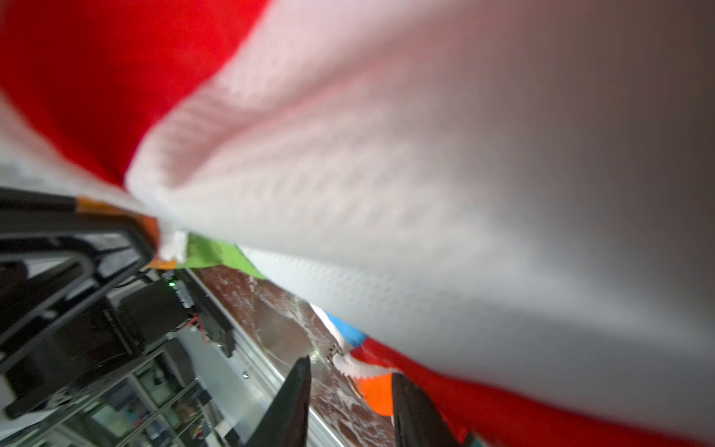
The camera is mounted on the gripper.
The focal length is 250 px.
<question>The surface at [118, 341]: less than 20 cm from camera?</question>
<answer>No.</answer>
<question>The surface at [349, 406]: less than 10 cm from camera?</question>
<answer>No.</answer>
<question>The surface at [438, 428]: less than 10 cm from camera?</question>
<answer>Yes.</answer>
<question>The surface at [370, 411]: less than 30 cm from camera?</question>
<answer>Yes.</answer>
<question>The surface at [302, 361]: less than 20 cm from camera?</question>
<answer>Yes.</answer>
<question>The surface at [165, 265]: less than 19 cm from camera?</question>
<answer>Yes.</answer>
